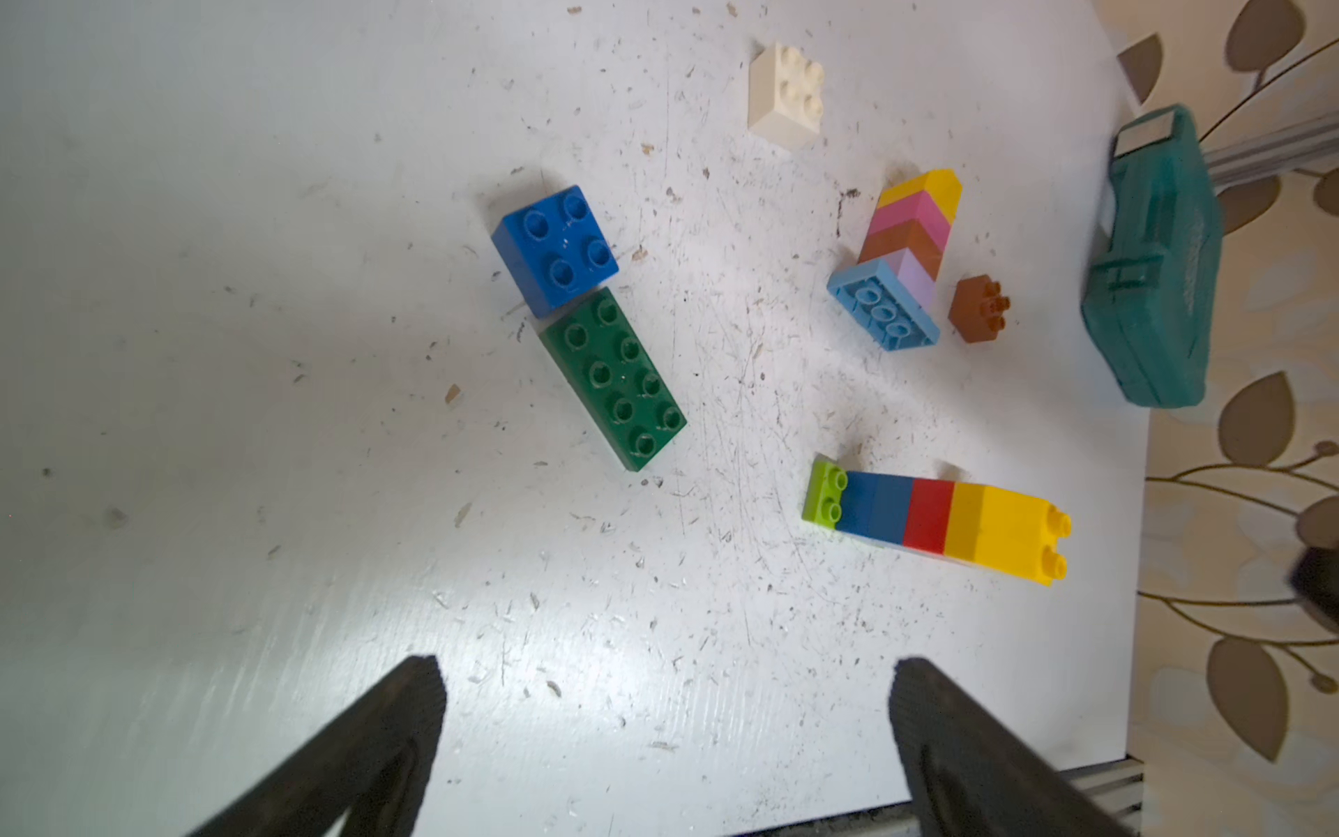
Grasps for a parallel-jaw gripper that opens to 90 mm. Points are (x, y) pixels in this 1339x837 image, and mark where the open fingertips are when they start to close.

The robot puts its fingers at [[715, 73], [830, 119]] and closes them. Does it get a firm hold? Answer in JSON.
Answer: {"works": true}

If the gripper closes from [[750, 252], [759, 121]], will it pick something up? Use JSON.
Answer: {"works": false, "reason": "finger_hits_object"}

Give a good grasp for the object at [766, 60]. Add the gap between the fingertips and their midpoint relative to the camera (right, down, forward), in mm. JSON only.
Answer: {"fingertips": [[772, 165], [780, 40]], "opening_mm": 62, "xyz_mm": [55, -149, 235]}

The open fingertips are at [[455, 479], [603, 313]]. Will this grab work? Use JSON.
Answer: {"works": false, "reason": "finger_hits_object"}

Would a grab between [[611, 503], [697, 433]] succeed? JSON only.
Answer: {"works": false, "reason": "slips"}

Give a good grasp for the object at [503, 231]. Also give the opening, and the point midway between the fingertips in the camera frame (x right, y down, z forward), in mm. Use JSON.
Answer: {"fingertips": [[492, 357], [635, 241]], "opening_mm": 74, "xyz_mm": [-37, -44, 177]}

